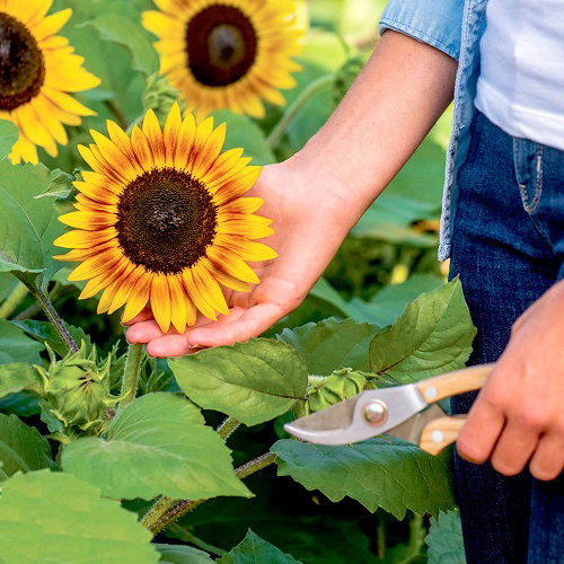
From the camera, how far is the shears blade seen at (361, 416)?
36.1 inches
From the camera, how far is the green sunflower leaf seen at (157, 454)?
36.5 inches
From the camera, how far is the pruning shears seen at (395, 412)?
35.9 inches
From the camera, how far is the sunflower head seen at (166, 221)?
42.2 inches
